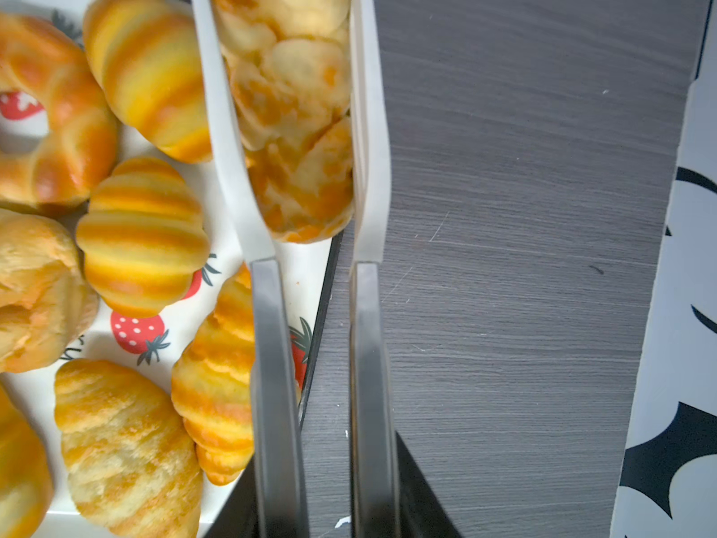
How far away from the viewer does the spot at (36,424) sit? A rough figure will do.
~18 cm

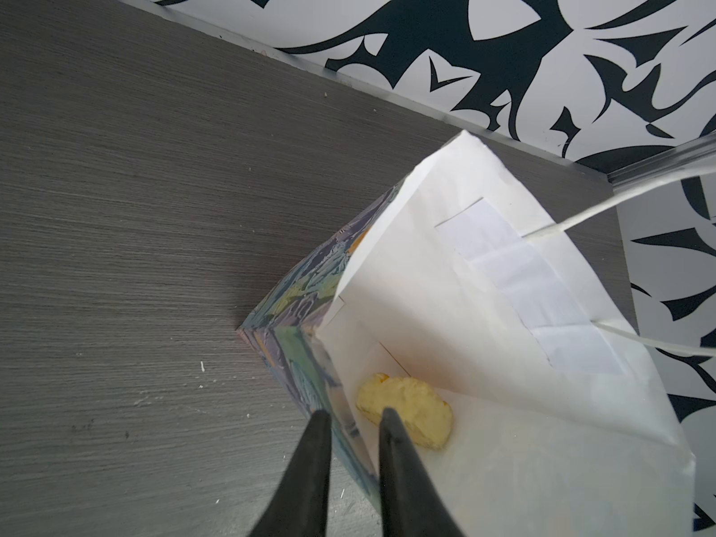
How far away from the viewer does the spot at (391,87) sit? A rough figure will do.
~46 cm

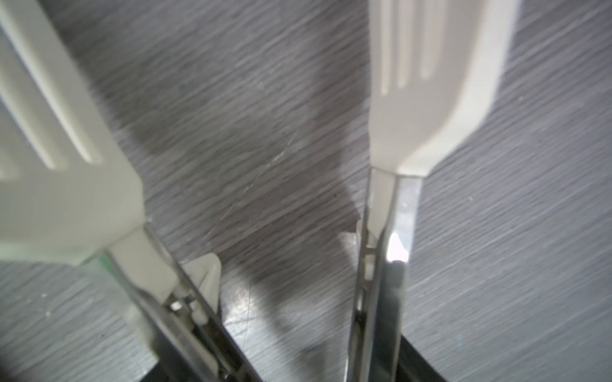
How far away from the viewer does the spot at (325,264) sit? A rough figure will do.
~10 cm

